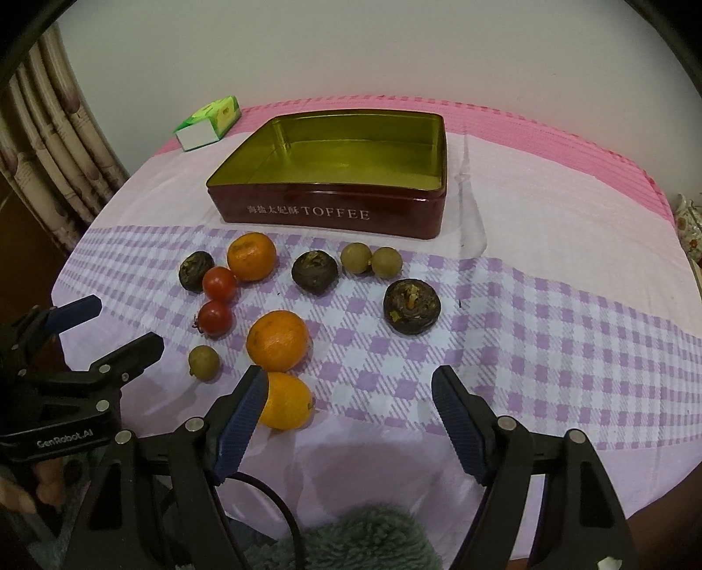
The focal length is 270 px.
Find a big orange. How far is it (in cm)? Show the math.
Location: (276, 341)
Edge pixels: (257, 320), (299, 362)
Apparent size = sqrt((299 - 257)^2 + (362 - 320)^2) = 59 px
Physical size ≈ 3.7 cm
Depth = focal length * physical size / apparent size = 270 * 3.7 / 59 = 16.9 cm
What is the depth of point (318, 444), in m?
0.15
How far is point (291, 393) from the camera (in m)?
0.14
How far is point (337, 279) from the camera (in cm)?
21.2
